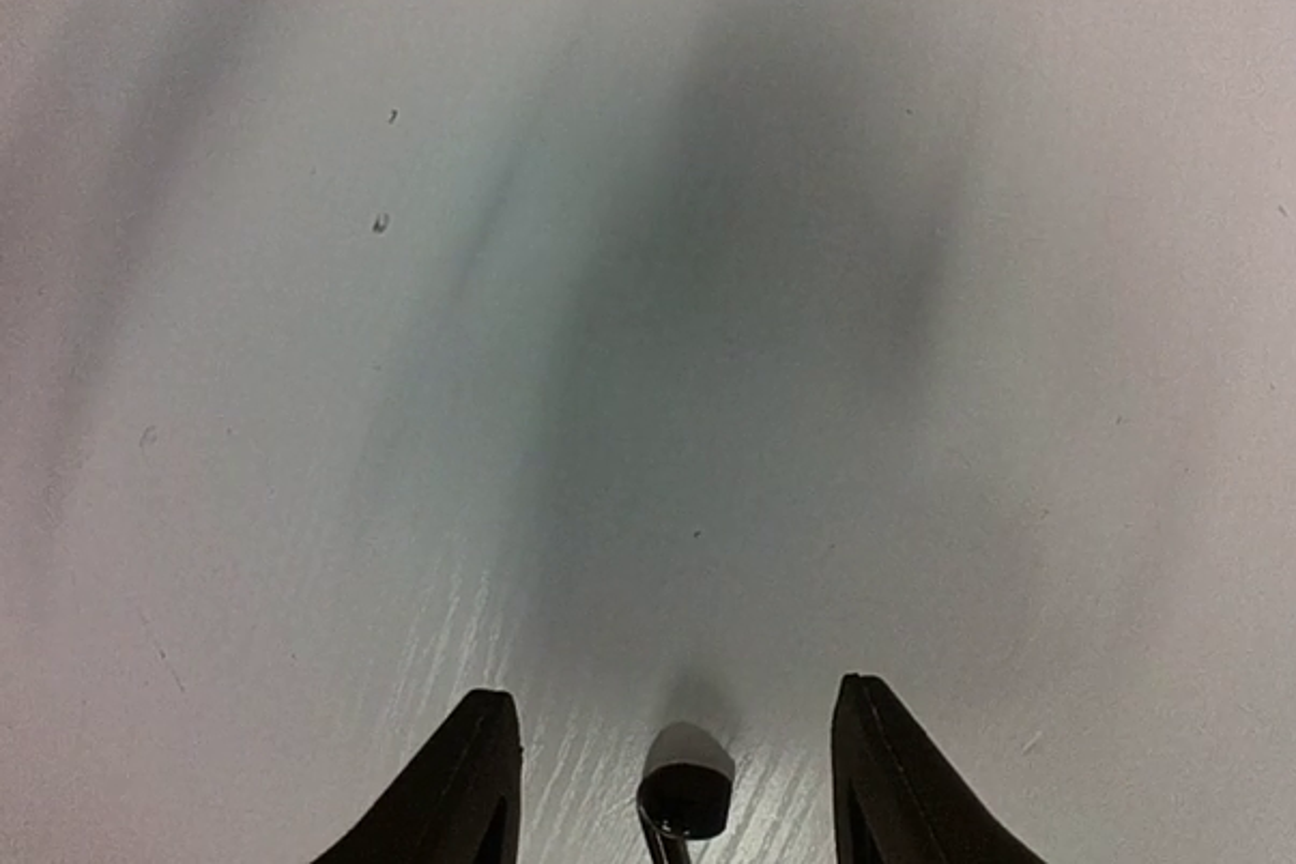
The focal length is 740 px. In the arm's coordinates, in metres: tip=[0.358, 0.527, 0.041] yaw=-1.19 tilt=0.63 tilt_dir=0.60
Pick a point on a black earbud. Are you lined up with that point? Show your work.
Black earbud: at (688, 783)
Where the gripper would land if it went straight down: (701, 656)
Offset right in the picture: about -0.002 m
Offset up in the picture: about -0.026 m
Picture right, in the arm's axes = (cos(yaw), sin(yaw)) = (cos(-1.19), sin(-1.19)) = (0.372, -0.928)
Picture up, in the arm's axes = (-sin(yaw), cos(yaw)) = (0.928, 0.372)
Move = offset right * picture right + offset up * picture up = -0.002 * (0.372, -0.928) + (-0.026) * (0.928, 0.372) = (-0.025, -0.008) m
Target = tip + move = (0.358, 0.527) + (-0.025, -0.008) = (0.333, 0.519) m
Length of the move = sqrt((-0.025)^2 + (-0.008)^2) = 0.026 m
Lined up (within 0.02 m)? 0.026 >= 0.02, so no
